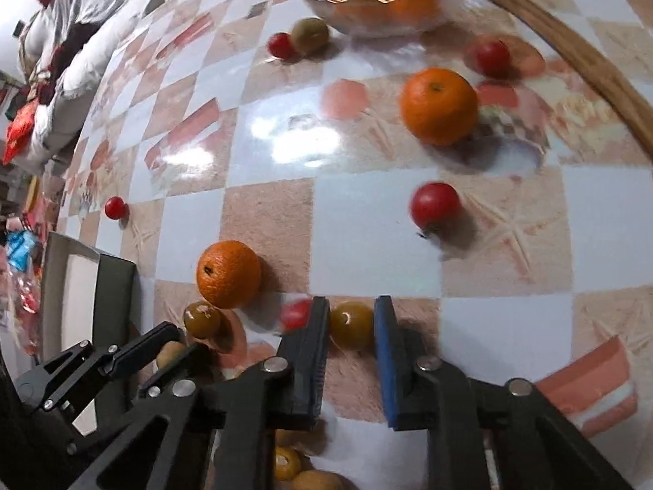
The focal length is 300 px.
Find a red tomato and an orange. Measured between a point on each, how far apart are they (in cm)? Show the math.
Red tomato: pixel (435, 202), depth ≈ 12.1 cm
Orange: pixel (437, 102), depth ≈ 11.9 cm
Gap across the image ≈ 4.4 cm
Depth gap = 12.1 - 11.9 = 0.2 cm
Straight-line distance = √(gap across the image² + depth gap²) = √(4.4² + 0.2²) = 4.4 cm
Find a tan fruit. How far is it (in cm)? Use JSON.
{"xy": [314, 489], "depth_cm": 10.6}
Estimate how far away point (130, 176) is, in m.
0.23
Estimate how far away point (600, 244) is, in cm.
10.9
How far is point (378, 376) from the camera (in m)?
0.13
